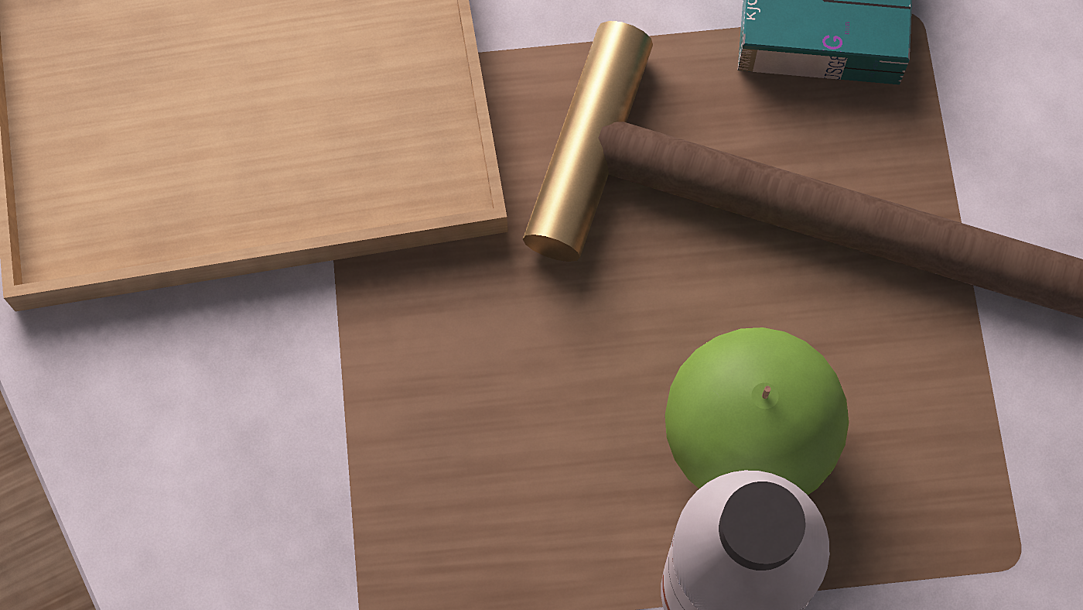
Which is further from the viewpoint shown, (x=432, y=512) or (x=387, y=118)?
(x=387, y=118)

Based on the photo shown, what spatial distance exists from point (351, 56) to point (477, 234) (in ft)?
0.35

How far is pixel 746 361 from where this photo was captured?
776 mm

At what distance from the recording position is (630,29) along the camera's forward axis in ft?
2.85

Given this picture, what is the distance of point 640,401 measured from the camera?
84.2cm

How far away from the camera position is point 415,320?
2.802 ft

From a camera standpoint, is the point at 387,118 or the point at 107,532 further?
the point at 387,118

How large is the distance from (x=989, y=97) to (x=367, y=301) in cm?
30.3

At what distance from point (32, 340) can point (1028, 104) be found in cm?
46.9

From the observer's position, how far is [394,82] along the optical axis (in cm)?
88.8

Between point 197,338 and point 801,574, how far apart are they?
303mm

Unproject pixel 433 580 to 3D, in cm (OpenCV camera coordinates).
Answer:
(-4.6, 11.8, 81.7)

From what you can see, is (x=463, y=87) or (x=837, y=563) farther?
(x=463, y=87)

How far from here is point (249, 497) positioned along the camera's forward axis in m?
0.83

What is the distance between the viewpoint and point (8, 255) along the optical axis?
0.84 m

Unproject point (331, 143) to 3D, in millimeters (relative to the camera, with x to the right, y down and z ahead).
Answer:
(-97, -74, 879)

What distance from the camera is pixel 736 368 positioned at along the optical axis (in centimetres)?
77.5
